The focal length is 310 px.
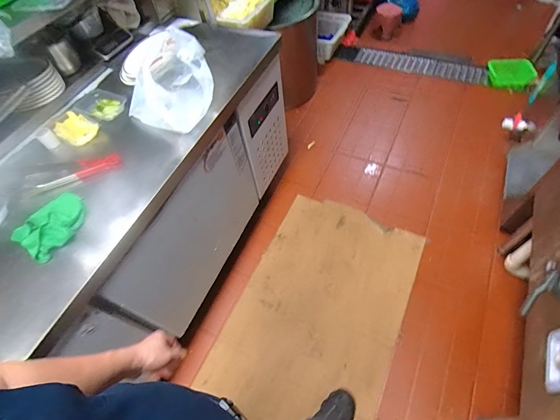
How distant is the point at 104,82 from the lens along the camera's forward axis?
3.714ft

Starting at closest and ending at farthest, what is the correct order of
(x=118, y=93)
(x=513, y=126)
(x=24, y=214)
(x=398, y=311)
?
(x=24, y=214) → (x=118, y=93) → (x=398, y=311) → (x=513, y=126)

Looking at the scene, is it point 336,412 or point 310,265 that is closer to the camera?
point 336,412

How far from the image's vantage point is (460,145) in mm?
1829

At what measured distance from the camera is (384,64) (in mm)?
2439

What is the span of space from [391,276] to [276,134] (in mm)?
841

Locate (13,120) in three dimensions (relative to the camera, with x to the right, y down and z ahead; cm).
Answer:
(-79.8, -26.6, 93.3)

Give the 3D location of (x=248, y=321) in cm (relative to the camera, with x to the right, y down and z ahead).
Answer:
(-13.7, 48.9, 137.0)

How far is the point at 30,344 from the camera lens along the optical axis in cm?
64.8

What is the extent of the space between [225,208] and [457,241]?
3.719 feet

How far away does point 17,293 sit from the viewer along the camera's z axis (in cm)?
69.0

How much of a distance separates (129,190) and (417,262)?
1225 millimetres

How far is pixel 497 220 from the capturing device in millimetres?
1517

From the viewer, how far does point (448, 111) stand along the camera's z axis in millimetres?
2049

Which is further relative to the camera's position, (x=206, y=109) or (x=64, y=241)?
(x=206, y=109)

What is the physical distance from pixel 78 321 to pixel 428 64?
2613 millimetres

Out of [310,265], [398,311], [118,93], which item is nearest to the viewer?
[118,93]

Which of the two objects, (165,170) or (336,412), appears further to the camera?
(336,412)

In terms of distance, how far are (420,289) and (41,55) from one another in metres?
1.69

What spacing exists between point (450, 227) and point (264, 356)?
1.09 meters

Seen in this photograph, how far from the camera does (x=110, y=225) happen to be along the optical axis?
80.4cm

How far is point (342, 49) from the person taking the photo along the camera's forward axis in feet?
8.27

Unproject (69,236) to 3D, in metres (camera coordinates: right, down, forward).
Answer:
(-0.495, 0.062, 0.735)
